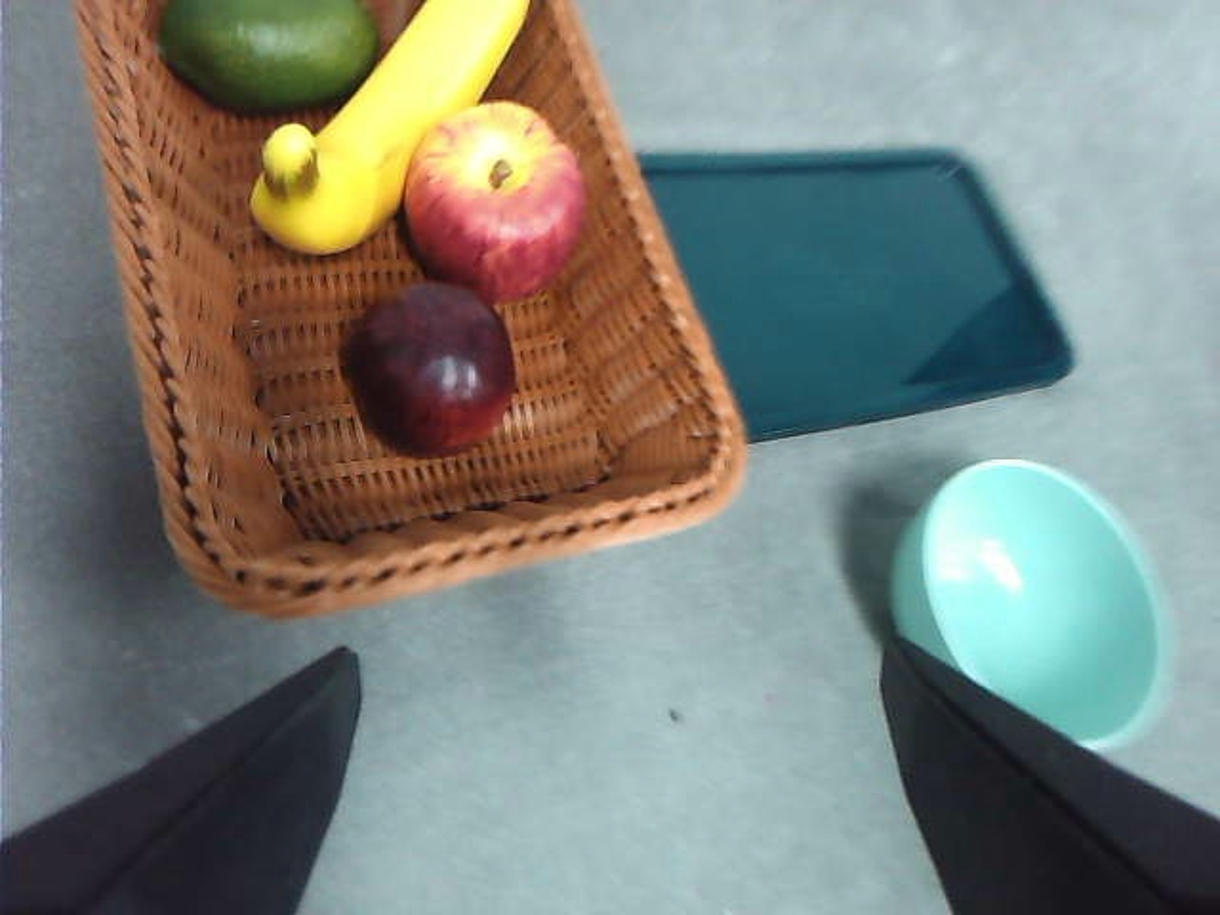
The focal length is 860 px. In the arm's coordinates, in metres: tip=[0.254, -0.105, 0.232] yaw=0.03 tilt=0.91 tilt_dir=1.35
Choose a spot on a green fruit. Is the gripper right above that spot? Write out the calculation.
Green fruit: at (256, 56)
Going straight down, the gripper lands at: (443, 833)
Offset right in the picture ≈ -0.106 m
Offset up in the picture ≈ 0.267 m
Picture right, in the arm's axes = (cos(yaw), sin(yaw)) = (cos(0.03), sin(0.03)) = (1.000, 0.030)
Picture up, in the arm's axes = (-sin(yaw), cos(yaw)) = (-0.030, 1.000)
Move = offset right × picture right + offset up × picture up = -0.106 × (1.000, 0.030) + 0.267 × (-0.030, 1.000) = (-0.114, 0.264) m
Goal = tip + move = (0.254, -0.105) + (-0.114, 0.264) = (0.140, 0.159) m
Distance to move = √((-0.114)² + 0.264²) = 0.288 m
Lined up (within 0.02 m)? 0.288 ≥ 0.02, so no
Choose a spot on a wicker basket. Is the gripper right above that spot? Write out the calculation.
Wicker basket: at (294, 515)
Going straight down, the gripper lands at: (443, 833)
Offset right in the picture ≈ -0.065 m
Offset up in the picture ≈ 0.102 m
Picture right, in the arm's axes = (cos(yaw), sin(yaw)) = (cos(0.03), sin(0.03)) = (1.000, 0.030)
Picture up, in the arm's axes = (-sin(yaw), cos(yaw)) = (-0.030, 1.000)
Move = offset right × picture right + offset up × picture up = -0.065 × (1.000, 0.030) + 0.102 × (-0.030, 1.000) = (-0.068, 0.100) m
Goal = tip + move = (0.254, -0.105) + (-0.068, 0.100) = (0.186, -0.005) m
Distance to move = √((-0.068)² + 0.100²) = 0.121 m
Lined up (within 0.02 m)? 0.121 ≥ 0.02, so no
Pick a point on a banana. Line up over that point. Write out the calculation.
Banana: at (328, 189)
Going straight down, the gripper lands at: (443, 833)
Offset right in the picture ≈ -0.068 m
Offset up in the picture ≈ 0.194 m
Picture right, in the arm's axes = (cos(yaw), sin(yaw)) = (cos(0.03), sin(0.03)) = (1.000, 0.030)
Picture up, in the arm's axes = (-sin(yaw), cos(yaw)) = (-0.030, 1.000)
Move = offset right × picture right + offset up × picture up = -0.068 × (1.000, 0.030) + 0.194 × (-0.030, 1.000) = (-0.074, 0.192) m
Goal = tip + move = (0.254, -0.105) + (-0.074, 0.192) = (0.180, 0.087) m
Distance to move = √((-0.074)² + 0.192²) = 0.206 m
Already lined up (within 0.02 m)? 0.206 ≥ 0.02, so no
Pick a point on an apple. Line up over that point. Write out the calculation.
Apple: at (492, 199)
Going straight down, the gripper lands at: (443, 833)
Offset right in the picture ≈ -0.013 m, ignoring height (the point only appears right of the landing spot because of the viewpoint)
Offset up in the picture ≈ 0.204 m
Picture right, in the arm's axes = (cos(yaw), sin(yaw)) = (cos(0.03), sin(0.03)) = (1.000, 0.030)
Picture up, in the arm's axes = (-sin(yaw), cos(yaw)) = (-0.030, 1.000)
Move = offset right × picture right + offset up × picture up = -0.013 × (1.000, 0.030) + 0.204 × (-0.030, 1.000) = (-0.019, 0.204) m
Goal = tip + move = (0.254, -0.105) + (-0.019, 0.204) = (0.235, 0.099) m
Distance to move = √((-0.019)² + 0.204²) = 0.205 m
Already lined up (within 0.02 m)? 0.205 ≥ 0.02, so no
